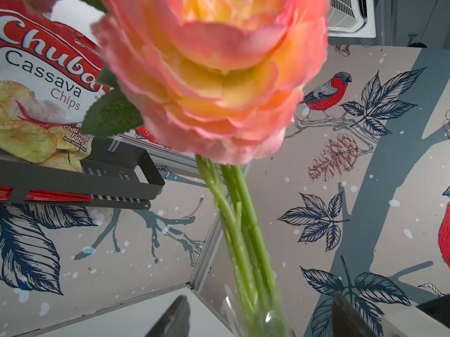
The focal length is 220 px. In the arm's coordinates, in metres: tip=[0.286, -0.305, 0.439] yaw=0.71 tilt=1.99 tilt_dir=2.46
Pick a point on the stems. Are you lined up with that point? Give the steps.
Stems: pixel (248, 257)
Spot straight below the gripper: (254, 314)
Gap right in the picture: about -0.010 m
Gap up in the picture: about 0.007 m
Picture right, in the arm's axes = (cos(yaw), sin(yaw)) = (cos(0.71), sin(0.71)) = (0.758, 0.652)
Picture up, in the arm's axes = (-sin(yaw), cos(yaw)) = (-0.652, 0.758)
Move = gap right * picture right + gap up * picture up = -0.010 * (0.758, 0.652) + 0.007 * (-0.652, 0.758) = (-0.012, -0.001) m
New position = tip + move = (0.286, -0.305) + (-0.012, -0.001) = (0.274, -0.306) m
Distance to move = sqrt((-0.012)^2 + (-0.001)^2) = 0.012 m
Lined up (within 0.02 m)? 0.012 < 0.02, so yes
